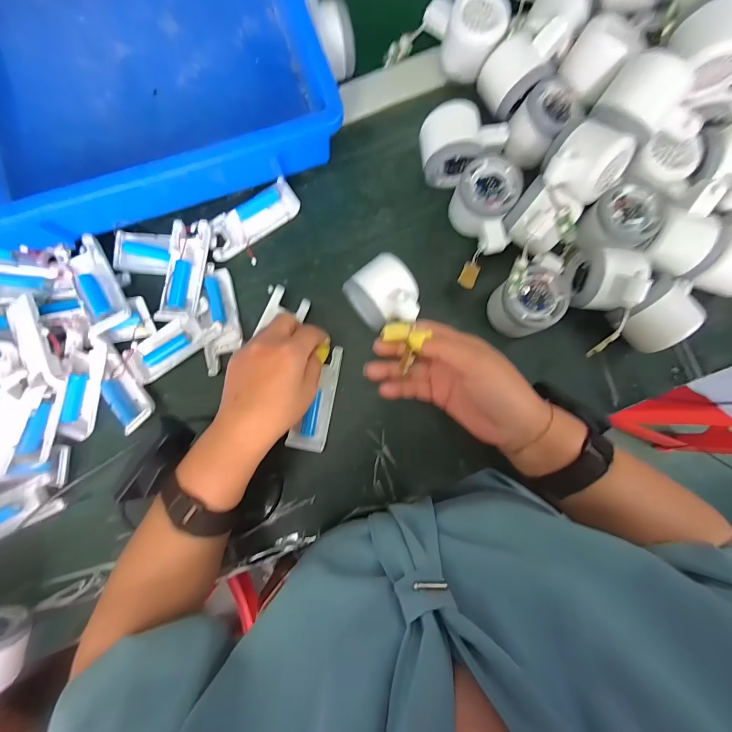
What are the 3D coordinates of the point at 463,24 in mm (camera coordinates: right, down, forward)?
(95, -335, 325)

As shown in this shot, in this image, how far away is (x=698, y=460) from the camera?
0.94m

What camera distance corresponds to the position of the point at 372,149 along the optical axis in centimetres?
36.9

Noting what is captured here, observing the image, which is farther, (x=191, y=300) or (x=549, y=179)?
(x=191, y=300)

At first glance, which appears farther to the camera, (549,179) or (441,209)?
(441,209)

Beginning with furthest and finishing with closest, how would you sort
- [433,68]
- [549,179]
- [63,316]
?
[433,68], [63,316], [549,179]

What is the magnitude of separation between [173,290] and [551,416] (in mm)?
362

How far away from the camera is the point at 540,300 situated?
30.9cm

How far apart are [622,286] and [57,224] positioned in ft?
1.70

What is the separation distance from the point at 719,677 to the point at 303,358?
0.991 ft

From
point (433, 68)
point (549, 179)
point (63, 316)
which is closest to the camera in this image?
point (549, 179)

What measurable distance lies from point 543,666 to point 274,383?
243 millimetres

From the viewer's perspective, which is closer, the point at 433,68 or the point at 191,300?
the point at 191,300

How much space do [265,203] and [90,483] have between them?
34.5 centimetres

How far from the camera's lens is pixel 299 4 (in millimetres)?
313

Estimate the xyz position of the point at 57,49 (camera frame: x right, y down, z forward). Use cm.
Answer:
(-33.9, -34.7, 36.4)

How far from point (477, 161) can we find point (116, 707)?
0.50 metres

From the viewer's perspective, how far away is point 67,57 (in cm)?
36.3

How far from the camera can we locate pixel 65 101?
0.36 meters

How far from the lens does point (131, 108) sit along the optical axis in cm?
36.2

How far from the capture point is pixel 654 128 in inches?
11.70

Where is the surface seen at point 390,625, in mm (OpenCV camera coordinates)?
(16, 170, 217)

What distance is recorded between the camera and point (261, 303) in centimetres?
35.7
